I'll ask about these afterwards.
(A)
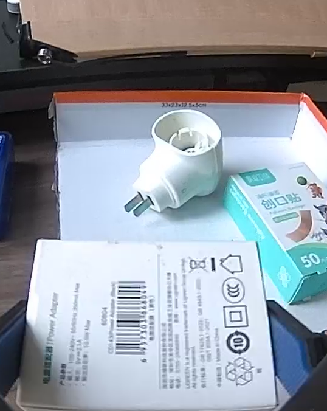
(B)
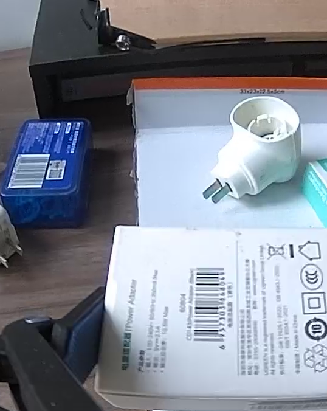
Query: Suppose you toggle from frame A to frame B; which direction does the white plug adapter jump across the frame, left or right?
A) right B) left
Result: A) right
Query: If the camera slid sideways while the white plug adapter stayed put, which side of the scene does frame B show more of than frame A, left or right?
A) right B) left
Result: B) left
